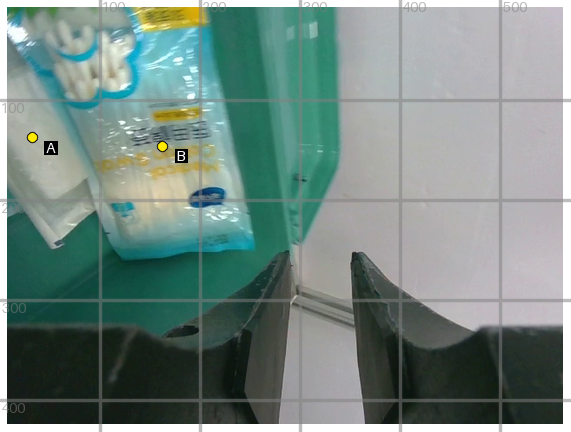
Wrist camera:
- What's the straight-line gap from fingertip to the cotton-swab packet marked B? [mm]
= 125
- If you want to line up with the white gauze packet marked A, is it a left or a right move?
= left
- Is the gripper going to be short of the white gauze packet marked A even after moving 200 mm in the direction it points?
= No.
